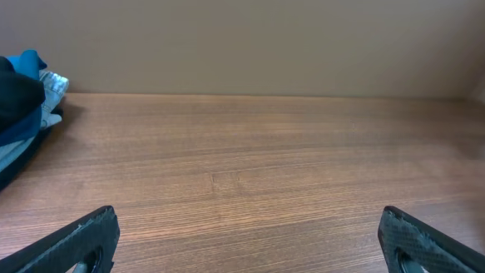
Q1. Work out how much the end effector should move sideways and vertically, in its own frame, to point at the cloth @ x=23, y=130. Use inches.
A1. 11.6 inches left and 3.4 inches down.

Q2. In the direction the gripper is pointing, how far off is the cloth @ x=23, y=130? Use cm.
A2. 23.5 centimeters.

